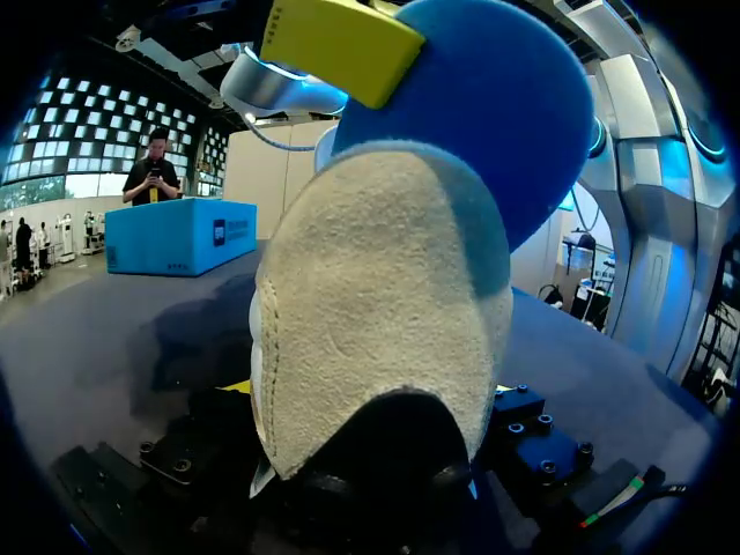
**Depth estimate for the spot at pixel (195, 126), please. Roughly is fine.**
3.66 metres

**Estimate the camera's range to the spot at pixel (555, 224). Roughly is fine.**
2.15 metres

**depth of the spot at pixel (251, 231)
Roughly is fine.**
0.65 metres

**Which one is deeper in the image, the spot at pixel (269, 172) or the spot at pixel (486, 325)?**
the spot at pixel (269, 172)

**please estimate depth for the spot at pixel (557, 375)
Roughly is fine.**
0.16 metres

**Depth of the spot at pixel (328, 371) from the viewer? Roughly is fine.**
0.05 metres

